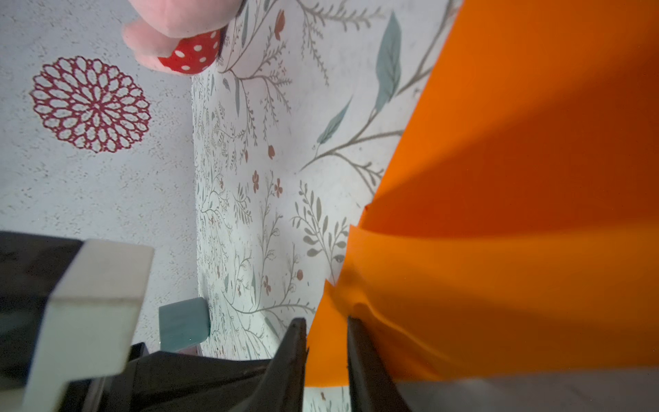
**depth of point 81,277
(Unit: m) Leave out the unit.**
0.067

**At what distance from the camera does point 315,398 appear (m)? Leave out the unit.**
0.129

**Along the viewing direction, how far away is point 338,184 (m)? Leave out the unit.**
0.105

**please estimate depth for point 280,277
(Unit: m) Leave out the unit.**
0.161

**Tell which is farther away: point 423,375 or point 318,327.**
point 318,327

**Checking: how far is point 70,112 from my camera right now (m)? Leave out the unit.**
0.443

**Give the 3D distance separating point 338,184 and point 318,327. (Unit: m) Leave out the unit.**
0.069

